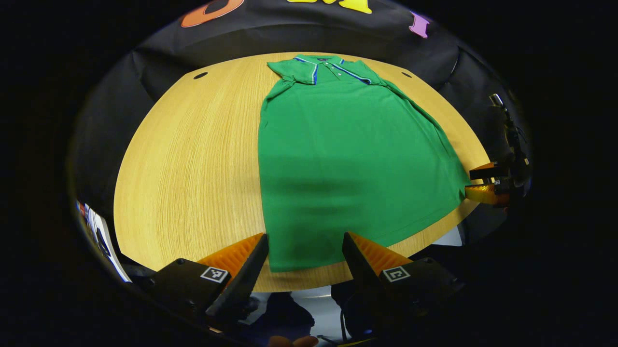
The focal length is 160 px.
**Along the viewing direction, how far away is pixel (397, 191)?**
6.8 inches.

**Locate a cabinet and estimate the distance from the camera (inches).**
The camera can't see the cabinet from here.

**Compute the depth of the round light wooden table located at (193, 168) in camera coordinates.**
Roughly 6.7 inches.

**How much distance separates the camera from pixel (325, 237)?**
5.8 inches or so.

